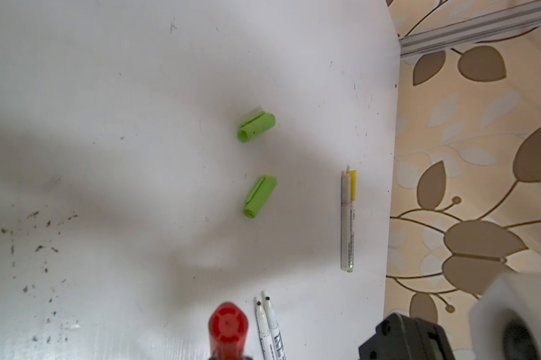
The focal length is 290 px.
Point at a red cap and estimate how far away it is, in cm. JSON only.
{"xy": [227, 323], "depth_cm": 9.5}
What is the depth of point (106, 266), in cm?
14.2
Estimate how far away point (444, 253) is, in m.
0.645
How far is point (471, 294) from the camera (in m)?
0.612
